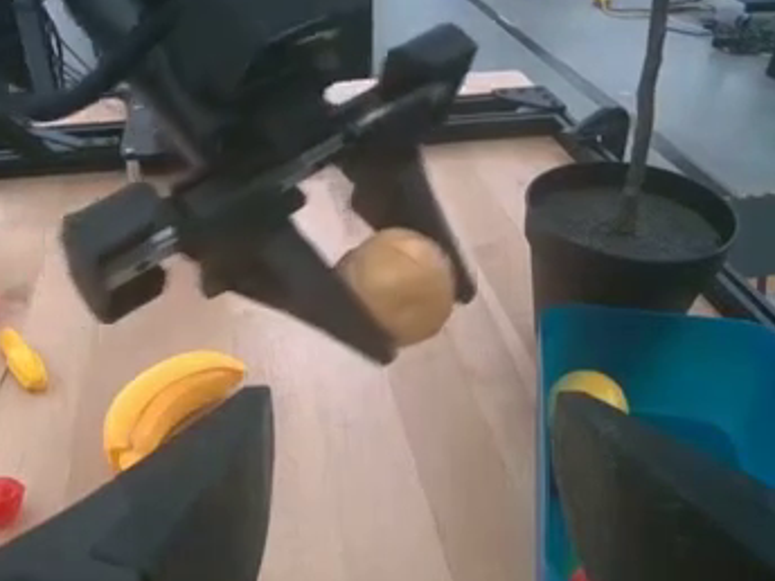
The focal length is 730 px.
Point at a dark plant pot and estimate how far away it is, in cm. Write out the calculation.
Position in the image: (649, 271)
Edges: (528, 237), (733, 237)
Span in pixels = 733 - 528 = 205 px
Real span: about 11.6 cm
Depth = focal length * real span / span in pixels = 730 * 11.6 / 205 = 41.3 cm
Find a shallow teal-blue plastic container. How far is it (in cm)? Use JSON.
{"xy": [704, 372], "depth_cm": 41.5}
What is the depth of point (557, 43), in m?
3.490
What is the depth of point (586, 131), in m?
0.697
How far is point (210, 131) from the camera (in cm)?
26.3
